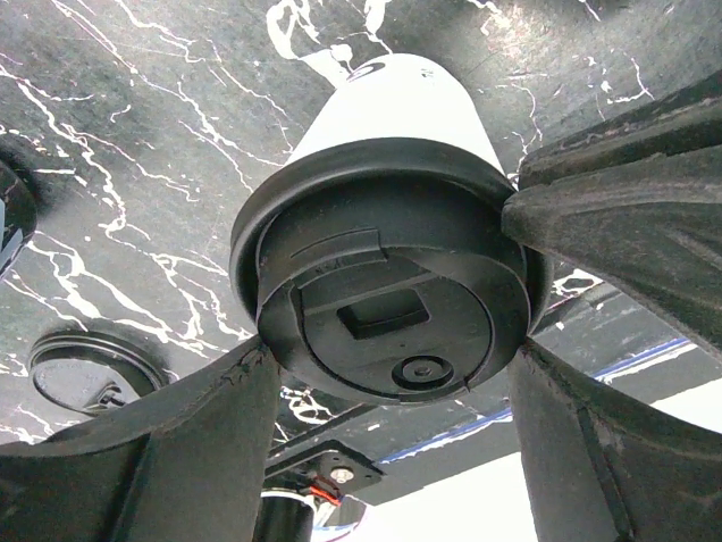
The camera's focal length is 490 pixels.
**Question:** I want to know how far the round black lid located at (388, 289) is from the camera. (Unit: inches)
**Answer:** Estimated at 4.5in.

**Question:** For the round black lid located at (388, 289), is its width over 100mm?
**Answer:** No.

